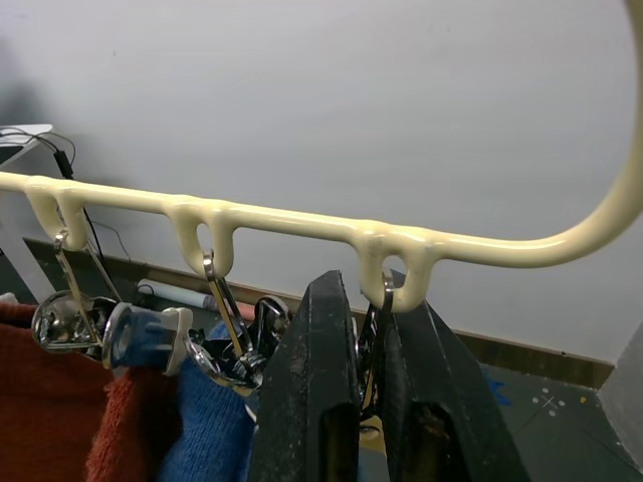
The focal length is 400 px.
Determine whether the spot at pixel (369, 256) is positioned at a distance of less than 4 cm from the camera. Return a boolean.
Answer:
False
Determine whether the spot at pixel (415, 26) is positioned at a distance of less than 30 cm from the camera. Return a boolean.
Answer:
False
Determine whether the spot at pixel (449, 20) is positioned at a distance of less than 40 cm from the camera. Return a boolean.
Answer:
False
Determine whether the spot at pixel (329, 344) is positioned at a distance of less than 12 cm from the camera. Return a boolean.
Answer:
True
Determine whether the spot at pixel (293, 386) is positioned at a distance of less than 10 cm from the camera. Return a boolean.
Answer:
True
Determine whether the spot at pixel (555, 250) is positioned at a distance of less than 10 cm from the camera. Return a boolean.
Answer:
True
